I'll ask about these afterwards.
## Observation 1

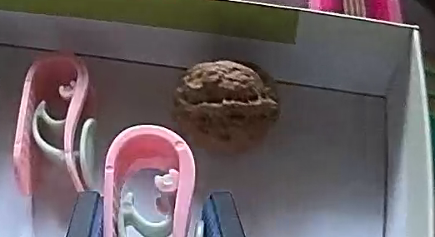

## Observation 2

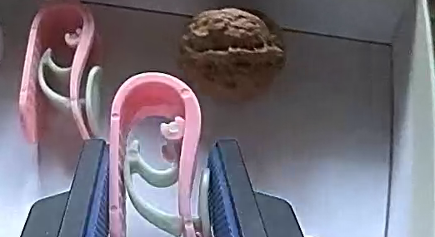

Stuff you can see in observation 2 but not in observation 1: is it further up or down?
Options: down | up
down

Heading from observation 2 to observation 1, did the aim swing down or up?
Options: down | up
up

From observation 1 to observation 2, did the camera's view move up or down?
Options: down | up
down

